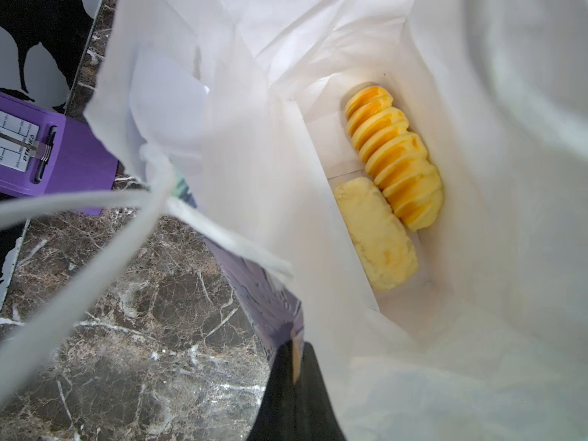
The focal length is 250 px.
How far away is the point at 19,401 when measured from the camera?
267 millimetres

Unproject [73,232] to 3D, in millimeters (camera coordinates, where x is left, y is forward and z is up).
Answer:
(262, 288, -13)

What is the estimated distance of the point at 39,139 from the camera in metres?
0.23

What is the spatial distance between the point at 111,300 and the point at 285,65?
29.4cm

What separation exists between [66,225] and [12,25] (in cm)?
23.7

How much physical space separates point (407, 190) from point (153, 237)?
27.5 cm

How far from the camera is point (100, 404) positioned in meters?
0.27

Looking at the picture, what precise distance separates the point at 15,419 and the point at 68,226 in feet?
0.66

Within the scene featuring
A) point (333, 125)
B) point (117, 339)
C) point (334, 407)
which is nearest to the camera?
point (334, 407)

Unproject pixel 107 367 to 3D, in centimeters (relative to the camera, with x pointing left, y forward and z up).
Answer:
(20.3, 26.9, -15.0)

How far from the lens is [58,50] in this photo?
1.102ft

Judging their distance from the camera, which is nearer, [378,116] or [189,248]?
[378,116]

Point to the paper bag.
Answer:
(515, 248)

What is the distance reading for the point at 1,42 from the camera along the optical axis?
27.9 cm

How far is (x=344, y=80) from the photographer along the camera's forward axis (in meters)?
0.22

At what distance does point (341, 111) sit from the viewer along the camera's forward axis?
0.25 metres

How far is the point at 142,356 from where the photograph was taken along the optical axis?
0.890 ft

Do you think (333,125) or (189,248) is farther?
(189,248)
